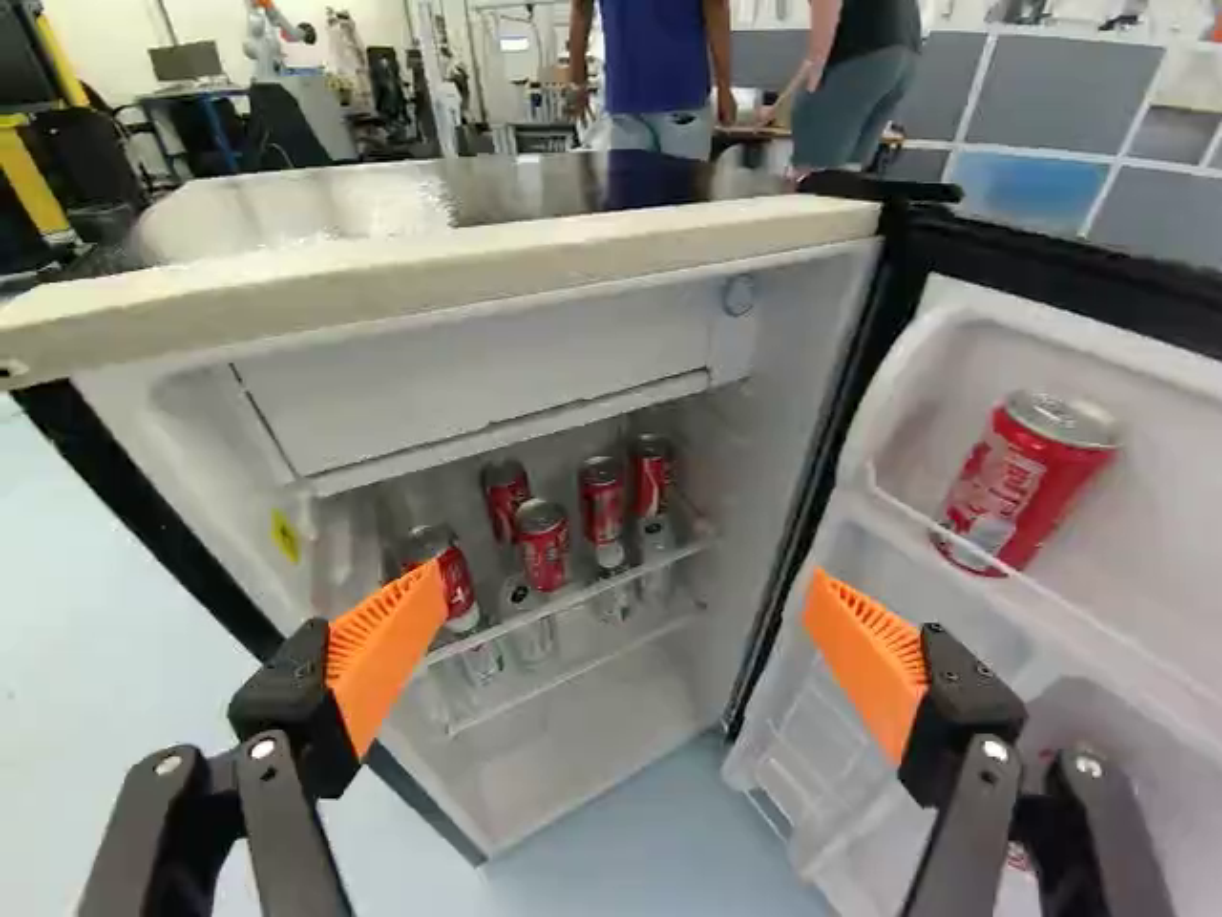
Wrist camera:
**Question:** How wide do my fingers need to spread to hold the can? Reply in plain English.
**Answer:** About 5.5 centimeters.

**Question:** Does the fridge or the can sit farther from the camera? Reply in plain English.
**Answer:** The can, it's more distant.

